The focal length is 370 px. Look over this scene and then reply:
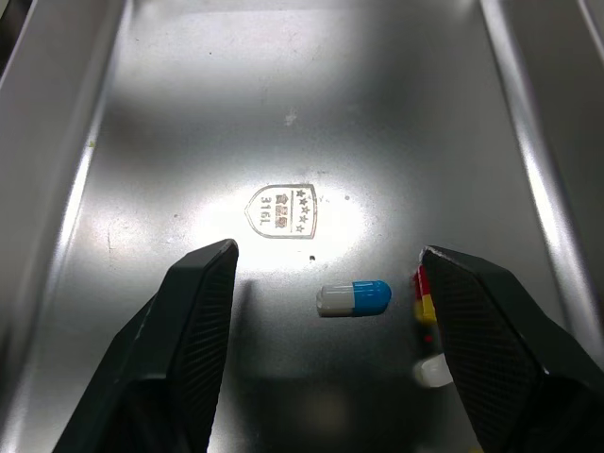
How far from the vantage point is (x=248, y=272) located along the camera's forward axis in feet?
0.385

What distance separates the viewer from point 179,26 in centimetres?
16.0

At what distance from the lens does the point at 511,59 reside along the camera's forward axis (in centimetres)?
14.5

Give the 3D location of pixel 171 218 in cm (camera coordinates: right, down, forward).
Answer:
(-4.5, -0.4, 12.5)

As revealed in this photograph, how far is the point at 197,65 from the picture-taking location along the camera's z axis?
0.151 meters

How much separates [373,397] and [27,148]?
13.7cm

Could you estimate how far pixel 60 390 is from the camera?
105 mm

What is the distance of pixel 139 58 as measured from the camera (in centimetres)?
15.4

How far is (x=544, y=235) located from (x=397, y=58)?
0.291ft

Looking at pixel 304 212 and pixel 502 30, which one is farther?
pixel 502 30

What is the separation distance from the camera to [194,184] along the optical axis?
5.10 inches

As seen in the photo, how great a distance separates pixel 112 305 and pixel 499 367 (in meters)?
0.106

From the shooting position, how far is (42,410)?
0.104 meters

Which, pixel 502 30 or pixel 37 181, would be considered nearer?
pixel 37 181

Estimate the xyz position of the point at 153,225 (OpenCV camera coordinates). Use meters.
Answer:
(-0.050, -0.001, 0.124)

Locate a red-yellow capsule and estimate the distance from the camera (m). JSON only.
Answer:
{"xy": [425, 292], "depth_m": 0.114}

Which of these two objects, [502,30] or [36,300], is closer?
[36,300]

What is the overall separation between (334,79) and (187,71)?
6.0 cm

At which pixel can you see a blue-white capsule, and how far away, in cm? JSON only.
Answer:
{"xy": [354, 298], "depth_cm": 11.1}
